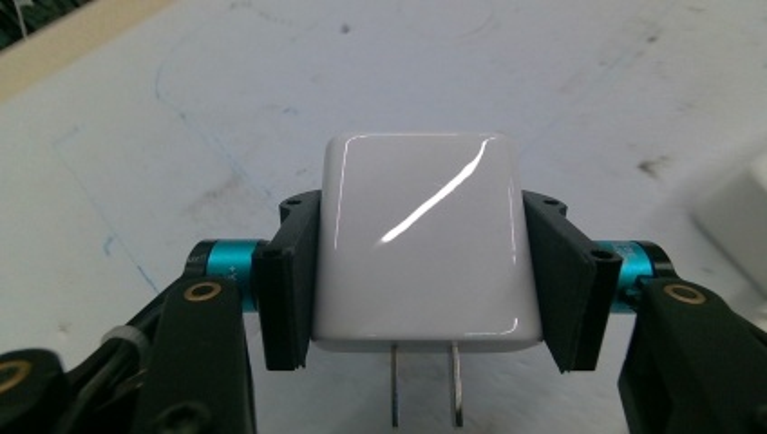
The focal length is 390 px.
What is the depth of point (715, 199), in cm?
13.2
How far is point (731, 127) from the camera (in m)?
0.160
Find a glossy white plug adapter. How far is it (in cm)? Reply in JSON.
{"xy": [427, 284], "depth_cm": 8.9}
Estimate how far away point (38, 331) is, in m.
0.148
